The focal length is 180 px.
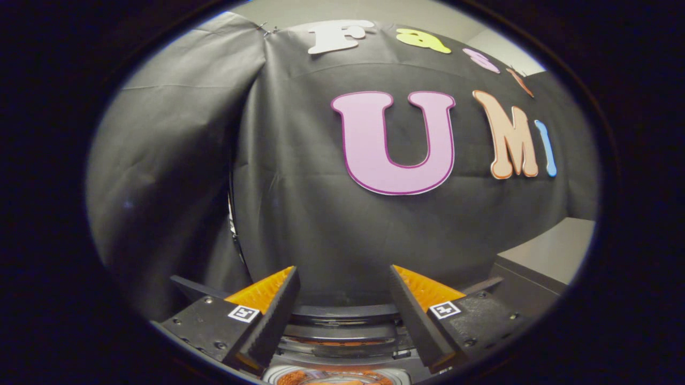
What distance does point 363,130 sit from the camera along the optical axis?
373 millimetres

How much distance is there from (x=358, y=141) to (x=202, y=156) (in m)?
0.335

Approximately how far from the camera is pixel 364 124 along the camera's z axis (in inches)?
14.55

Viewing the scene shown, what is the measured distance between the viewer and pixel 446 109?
1.044 feet

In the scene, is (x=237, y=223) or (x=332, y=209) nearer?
(x=237, y=223)

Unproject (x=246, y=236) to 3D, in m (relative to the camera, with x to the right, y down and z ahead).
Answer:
(-0.215, 0.089, 0.324)

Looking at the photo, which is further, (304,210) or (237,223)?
(304,210)

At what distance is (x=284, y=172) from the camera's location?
39.9cm

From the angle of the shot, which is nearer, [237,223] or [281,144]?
[237,223]

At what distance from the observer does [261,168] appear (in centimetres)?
34.3

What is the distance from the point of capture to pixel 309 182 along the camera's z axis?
0.404m

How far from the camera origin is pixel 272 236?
1.198 ft

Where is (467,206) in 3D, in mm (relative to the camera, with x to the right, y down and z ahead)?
(297, 18, 361)

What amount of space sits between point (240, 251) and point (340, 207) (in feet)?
0.854

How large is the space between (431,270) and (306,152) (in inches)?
18.22

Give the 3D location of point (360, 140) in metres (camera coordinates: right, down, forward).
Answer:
(0.031, -0.155, 0.379)

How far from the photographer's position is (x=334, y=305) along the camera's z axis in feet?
1.338

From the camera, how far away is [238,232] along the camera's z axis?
32.2cm

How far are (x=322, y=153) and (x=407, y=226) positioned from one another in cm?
28.0

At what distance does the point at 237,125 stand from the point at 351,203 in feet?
1.108

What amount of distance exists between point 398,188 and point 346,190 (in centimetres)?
11.8
